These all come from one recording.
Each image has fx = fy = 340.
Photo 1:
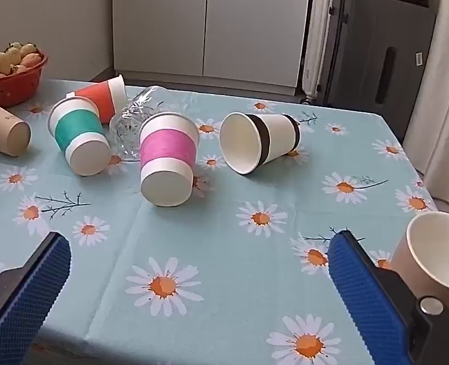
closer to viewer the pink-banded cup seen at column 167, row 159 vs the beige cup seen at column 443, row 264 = beige cup
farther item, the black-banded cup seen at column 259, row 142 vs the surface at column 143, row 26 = surface at column 143, row 26
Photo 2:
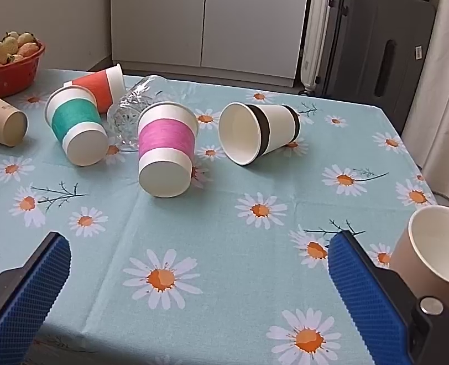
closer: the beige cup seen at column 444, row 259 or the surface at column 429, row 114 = beige cup seen at column 444, row 259
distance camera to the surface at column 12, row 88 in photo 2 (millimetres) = 508
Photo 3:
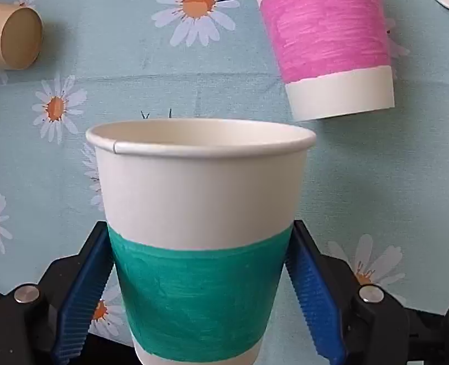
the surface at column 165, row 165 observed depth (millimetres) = 79
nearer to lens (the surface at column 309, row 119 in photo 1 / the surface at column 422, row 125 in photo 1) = surface at column 309, row 119 in photo 1
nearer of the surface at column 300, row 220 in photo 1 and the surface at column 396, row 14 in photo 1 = surface at column 300, row 220 in photo 1
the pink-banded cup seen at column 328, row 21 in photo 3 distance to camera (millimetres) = 131
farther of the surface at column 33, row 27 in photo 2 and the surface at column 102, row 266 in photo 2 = surface at column 33, row 27 in photo 2
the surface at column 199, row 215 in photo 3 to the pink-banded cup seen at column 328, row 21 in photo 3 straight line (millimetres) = 104
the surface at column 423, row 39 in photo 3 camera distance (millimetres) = 173
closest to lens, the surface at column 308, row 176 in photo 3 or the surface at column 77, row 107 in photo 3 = surface at column 308, row 176 in photo 3
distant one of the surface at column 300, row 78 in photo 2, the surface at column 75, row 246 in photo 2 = surface at column 300, row 78 in photo 2
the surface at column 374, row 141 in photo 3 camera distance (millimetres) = 186
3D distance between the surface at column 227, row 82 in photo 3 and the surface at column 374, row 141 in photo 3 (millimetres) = 97
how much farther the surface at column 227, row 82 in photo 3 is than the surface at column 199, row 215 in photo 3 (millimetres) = 121
